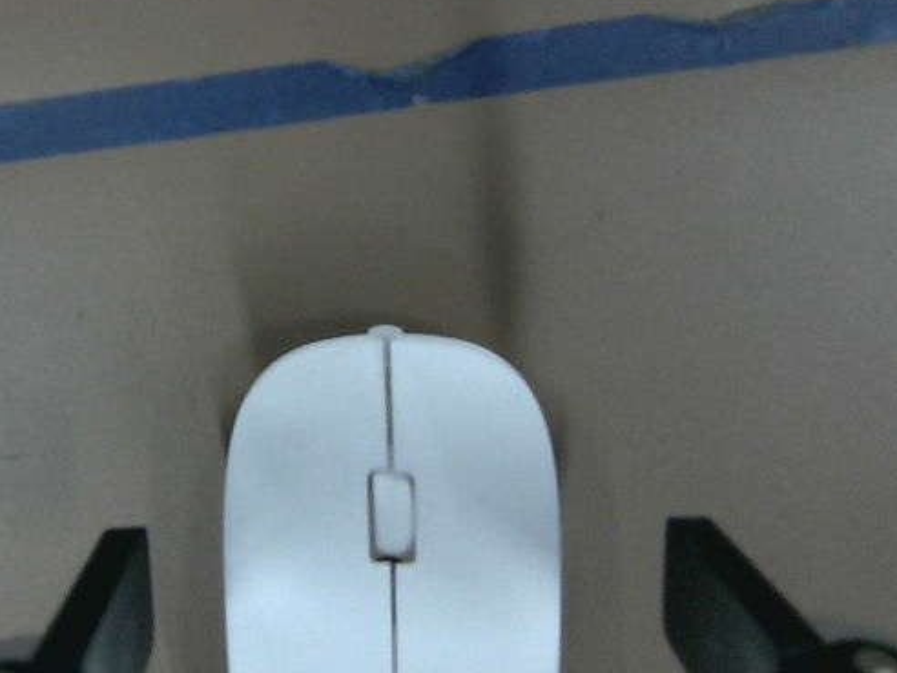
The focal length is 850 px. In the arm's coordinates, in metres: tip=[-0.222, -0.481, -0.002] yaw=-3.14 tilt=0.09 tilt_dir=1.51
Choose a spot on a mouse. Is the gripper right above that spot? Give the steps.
Mouse: at (394, 535)
Going straight down, the gripper lands at: (402, 542)
Gap right in the image ≈ -0.003 m
Gap up in the image ≈ 0.013 m
Image right, in the arm's axes = (cos(yaw), sin(yaw)) = (cos(-3.14), sin(-3.14)) = (-1.000, -0.002)
Image up, in the arm's axes = (-sin(yaw), cos(yaw)) = (0.002, -1.000)
Move = gap right * image right + gap up * image up = -0.003 * (-1.000, -0.002) + 0.013 * (0.002, -1.000) = (0.003, -0.013) m
Goal = tip + move = (-0.222, -0.481) + (0.003, -0.013) = (-0.219, -0.494) m
Distance to move = sqrt(0.003^2 + (-0.013)^2) = 0.013 m
Lined up (within 0.02 m)? 0.013 < 0.02, so yes
